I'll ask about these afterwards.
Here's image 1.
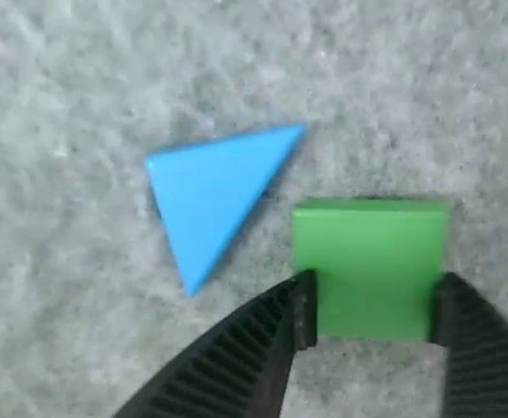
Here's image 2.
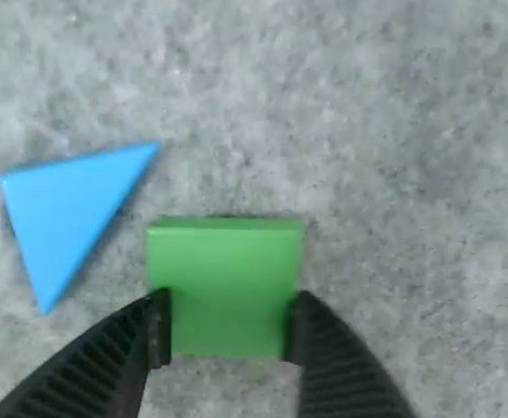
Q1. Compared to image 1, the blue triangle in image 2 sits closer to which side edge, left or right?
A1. left

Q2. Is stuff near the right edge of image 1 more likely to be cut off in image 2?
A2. no

